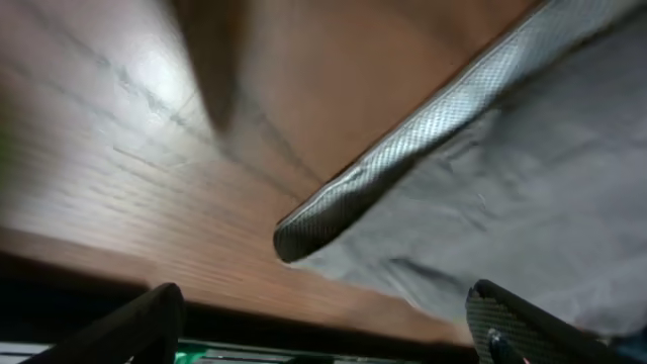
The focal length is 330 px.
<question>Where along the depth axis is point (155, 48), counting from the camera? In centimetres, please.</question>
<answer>approx. 8.2cm</answer>
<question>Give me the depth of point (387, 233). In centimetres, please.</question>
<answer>approx. 15.7cm</answer>
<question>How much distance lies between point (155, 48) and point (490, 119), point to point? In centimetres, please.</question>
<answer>approx. 10.8cm</answer>
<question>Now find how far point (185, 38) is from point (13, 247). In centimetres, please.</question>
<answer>approx. 12.6cm</answer>
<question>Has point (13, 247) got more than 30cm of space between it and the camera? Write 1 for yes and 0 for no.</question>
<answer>0</answer>
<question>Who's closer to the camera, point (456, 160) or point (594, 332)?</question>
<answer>point (456, 160)</answer>
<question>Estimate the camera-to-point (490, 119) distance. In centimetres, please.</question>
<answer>approx. 11.6cm</answer>
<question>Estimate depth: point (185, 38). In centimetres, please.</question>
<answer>approx. 8.2cm</answer>
